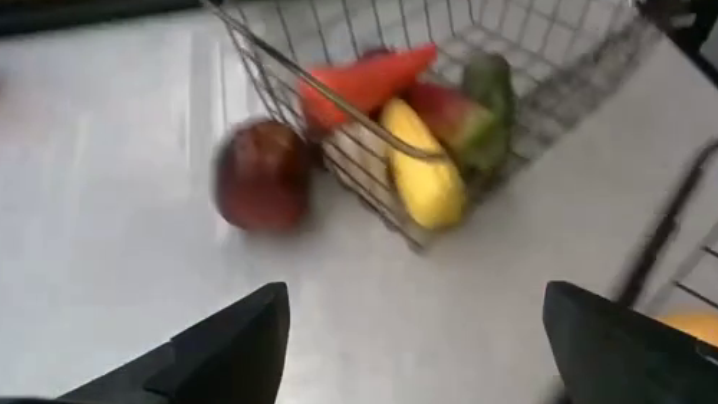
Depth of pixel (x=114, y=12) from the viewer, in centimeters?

~52.1 centimeters.

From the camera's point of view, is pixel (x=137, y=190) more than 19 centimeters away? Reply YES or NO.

YES.

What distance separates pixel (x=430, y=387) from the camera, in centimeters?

~25.9 centimeters.

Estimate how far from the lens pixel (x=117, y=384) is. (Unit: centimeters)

~6.2 centimeters.

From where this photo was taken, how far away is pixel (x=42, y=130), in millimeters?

~423 millimeters.

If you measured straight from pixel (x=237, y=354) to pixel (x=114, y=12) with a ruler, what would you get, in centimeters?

~55.8 centimeters.

